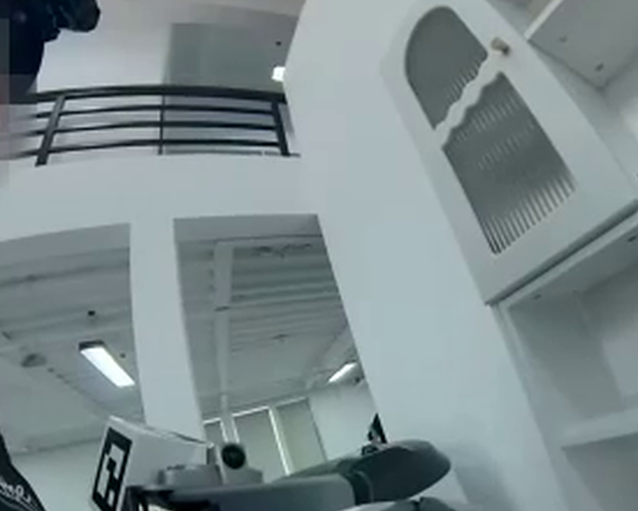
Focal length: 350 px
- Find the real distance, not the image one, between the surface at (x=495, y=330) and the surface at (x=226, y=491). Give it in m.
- 0.84 m
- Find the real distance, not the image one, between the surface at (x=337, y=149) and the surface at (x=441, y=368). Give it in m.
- 1.19 m
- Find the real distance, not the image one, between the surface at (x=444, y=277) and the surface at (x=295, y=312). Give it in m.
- 2.73 m
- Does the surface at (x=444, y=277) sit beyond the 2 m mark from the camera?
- no
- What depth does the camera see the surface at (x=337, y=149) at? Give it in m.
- 1.77 m
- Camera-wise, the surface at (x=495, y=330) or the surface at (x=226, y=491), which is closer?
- the surface at (x=226, y=491)
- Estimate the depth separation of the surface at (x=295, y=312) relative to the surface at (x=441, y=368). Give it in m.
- 2.60 m
